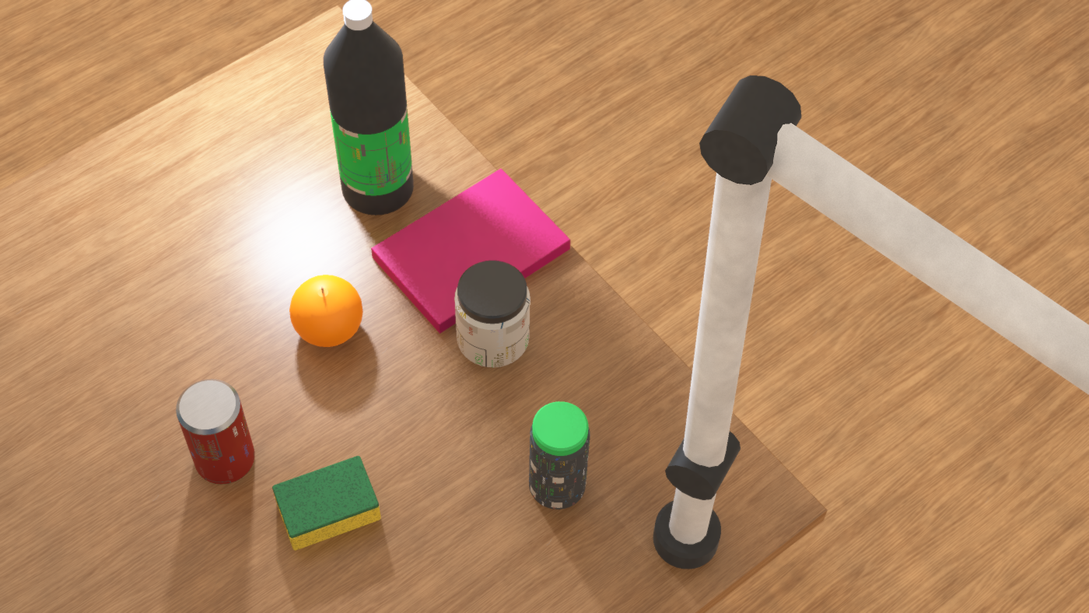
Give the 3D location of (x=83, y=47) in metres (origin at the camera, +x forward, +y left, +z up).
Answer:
(3.011, 0.860, 0.483)

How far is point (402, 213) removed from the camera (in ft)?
6.404

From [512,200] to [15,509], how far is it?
2.186 feet

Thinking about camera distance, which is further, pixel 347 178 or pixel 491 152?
pixel 491 152

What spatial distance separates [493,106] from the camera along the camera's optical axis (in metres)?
2.951

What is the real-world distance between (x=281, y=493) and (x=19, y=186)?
1.844 ft

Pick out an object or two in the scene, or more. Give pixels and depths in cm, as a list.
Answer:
- can [215,431]: 165.3 cm
- sponge [327,502]: 170.1 cm

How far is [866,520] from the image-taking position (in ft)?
8.255

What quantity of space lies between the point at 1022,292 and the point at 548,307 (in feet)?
2.709

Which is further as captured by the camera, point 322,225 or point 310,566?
point 322,225

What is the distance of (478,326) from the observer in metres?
1.764

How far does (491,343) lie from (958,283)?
74.8 cm

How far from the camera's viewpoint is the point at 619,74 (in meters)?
2.999

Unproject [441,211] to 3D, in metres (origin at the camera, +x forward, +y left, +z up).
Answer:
(1.928, 0.123, 0.113)

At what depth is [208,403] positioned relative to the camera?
1.667 metres

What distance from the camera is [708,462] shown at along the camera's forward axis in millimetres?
1530

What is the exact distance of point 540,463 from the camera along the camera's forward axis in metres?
1.662

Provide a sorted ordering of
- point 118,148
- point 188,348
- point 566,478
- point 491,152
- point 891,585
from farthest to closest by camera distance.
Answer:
point 491,152
point 891,585
point 118,148
point 188,348
point 566,478
